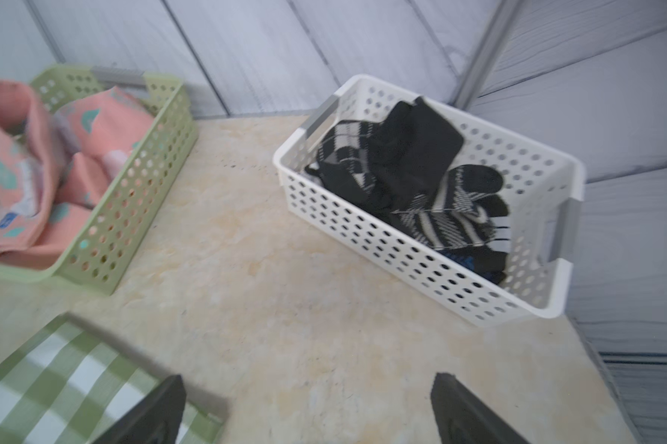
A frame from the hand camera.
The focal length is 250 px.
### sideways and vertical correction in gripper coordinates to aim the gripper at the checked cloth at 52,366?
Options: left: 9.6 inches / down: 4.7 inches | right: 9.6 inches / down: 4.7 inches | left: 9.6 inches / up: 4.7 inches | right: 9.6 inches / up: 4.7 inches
left: 9.6 inches / down: 4.7 inches

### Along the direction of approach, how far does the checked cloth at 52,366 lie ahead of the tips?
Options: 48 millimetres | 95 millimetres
95 millimetres

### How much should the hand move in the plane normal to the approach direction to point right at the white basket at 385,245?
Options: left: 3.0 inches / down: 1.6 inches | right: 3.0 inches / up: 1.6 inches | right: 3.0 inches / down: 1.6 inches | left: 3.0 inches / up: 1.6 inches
right: 3.0 inches / down: 1.6 inches

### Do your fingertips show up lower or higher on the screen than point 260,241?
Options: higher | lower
lower

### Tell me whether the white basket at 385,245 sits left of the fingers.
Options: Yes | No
No

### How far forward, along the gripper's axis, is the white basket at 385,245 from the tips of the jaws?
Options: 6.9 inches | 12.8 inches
6.9 inches

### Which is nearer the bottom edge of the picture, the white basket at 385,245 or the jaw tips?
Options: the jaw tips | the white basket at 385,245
the jaw tips

